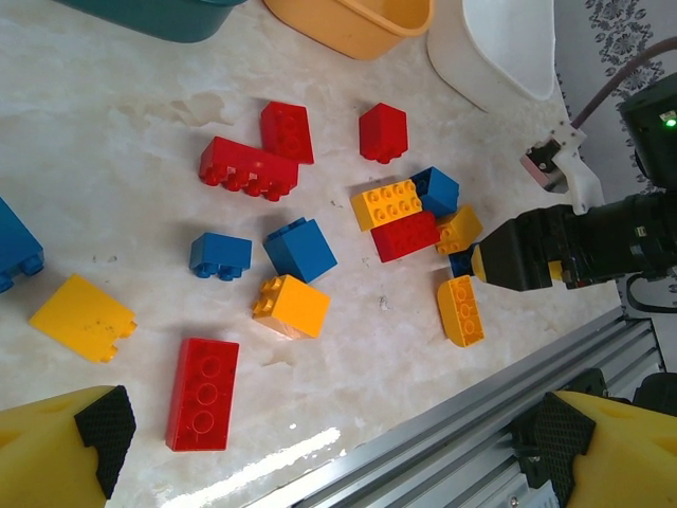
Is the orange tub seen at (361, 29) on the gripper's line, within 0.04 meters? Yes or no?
No
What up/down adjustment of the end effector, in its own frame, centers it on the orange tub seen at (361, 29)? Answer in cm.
Up: 9.2 centimeters
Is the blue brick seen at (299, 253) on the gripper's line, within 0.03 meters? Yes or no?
No
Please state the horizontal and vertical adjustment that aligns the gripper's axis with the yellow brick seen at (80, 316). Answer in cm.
Left: 13.1 centimeters, down: 4.9 centimeters
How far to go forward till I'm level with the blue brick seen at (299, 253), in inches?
7.7 inches
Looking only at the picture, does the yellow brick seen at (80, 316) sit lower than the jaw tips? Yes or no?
No
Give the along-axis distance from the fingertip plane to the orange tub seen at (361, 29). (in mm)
331 millimeters
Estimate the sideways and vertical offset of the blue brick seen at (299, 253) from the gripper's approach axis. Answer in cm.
Left: 2.5 centimeters, down: 5.4 centimeters
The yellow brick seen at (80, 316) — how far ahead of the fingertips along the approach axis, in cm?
10.8 centimeters
